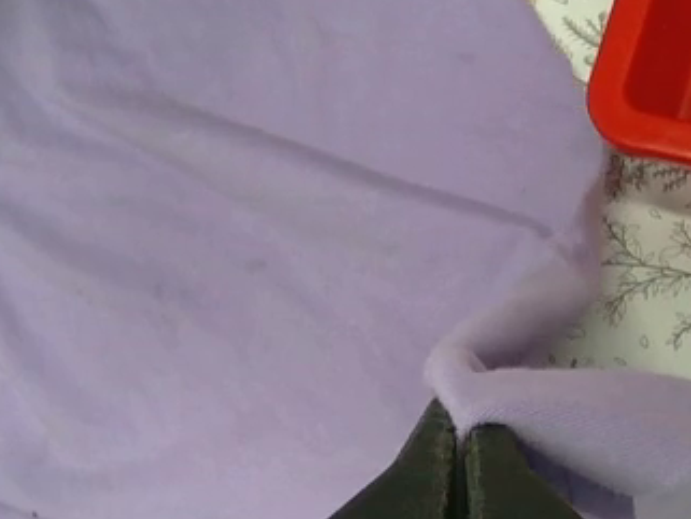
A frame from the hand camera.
[request] Looking at this photo, what's the depth of the spot at (121, 214) in centimetres?
[reply] From the viewpoint of this photo, the spot at (121, 214) is 47.2 cm away.
[request] If you measured straight from the spot at (24, 421) to the spot at (121, 214) with a ruler, what would you get in centimetres?
[reply] The straight-line distance between the spot at (24, 421) and the spot at (121, 214) is 12.0 cm.
[request] which of the spot at (128, 401) and the spot at (5, 54) does the camera see from farther away
[reply] Checking the spot at (128, 401) against the spot at (5, 54), the farther from the camera turns out to be the spot at (5, 54).
[request] How far back from the lens is the spot at (616, 259) in centimetres?
[reply] Looking through the camera, the spot at (616, 259) is about 34.9 cm away.
[request] Along the viewing direction, how far away is the spot at (24, 421) in centimetres?
[reply] From where the picture was taken, the spot at (24, 421) is about 46.8 cm away.
[request] 100 cm — is the spot at (244, 44) closer than that to the camera? Write 1 for yes and 0 for no.
[reply] 1
[request] Compute the depth of the spot at (162, 222) in camera coordinates. (Unit: centimetres)
[reply] The depth of the spot at (162, 222) is 45.9 cm.
[request] Distance between the spot at (244, 44) and the spot at (162, 222) please
(Unit: centimetres)
[reply] The distance of the spot at (244, 44) from the spot at (162, 222) is about 10.2 cm.
